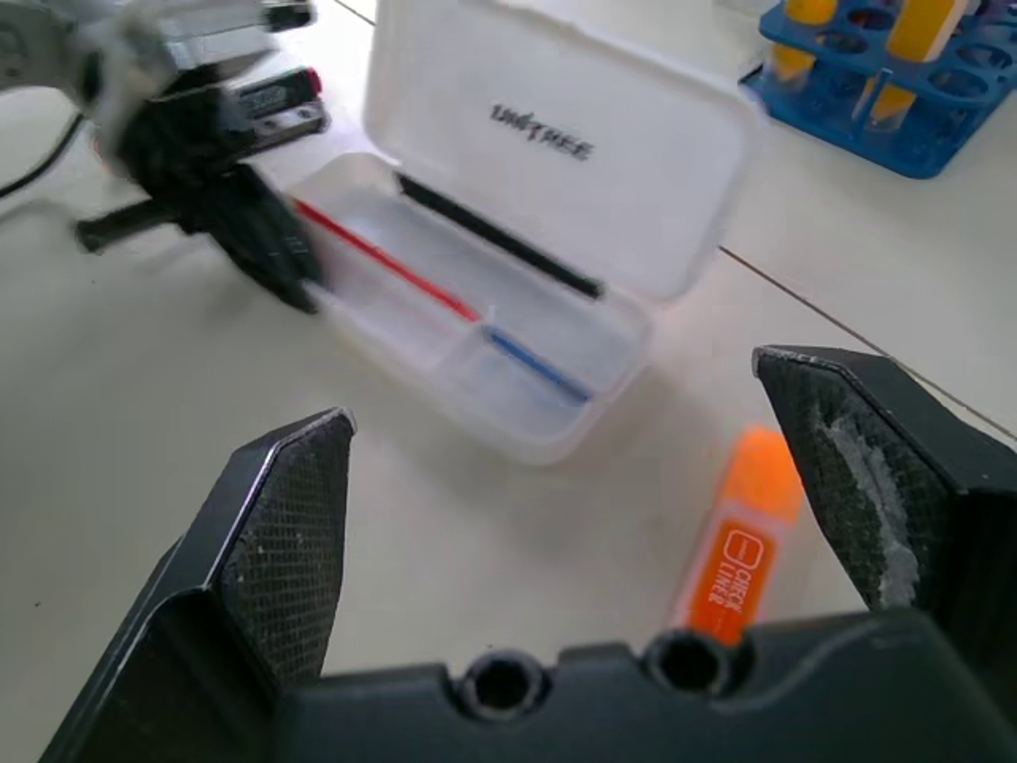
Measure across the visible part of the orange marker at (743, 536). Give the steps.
Real span ≈ 2.7 cm
Edge pixels: (708, 523), (779, 550)
Apparent span = √((779 - 708)² + (550 - 523)²) = 76 px
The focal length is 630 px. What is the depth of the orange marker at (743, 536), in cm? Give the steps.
Distance from the camera = focal length · real span / apparent span = 630 · 2.7 / 76 = 22.4 cm
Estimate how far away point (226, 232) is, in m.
0.282
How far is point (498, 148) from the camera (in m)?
0.285
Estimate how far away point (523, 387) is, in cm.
26.7
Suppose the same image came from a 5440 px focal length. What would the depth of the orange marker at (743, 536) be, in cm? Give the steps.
Distance from the camera = focal length · real span / apparent span = 5440 · 2.7 / 76 = 193.3 cm
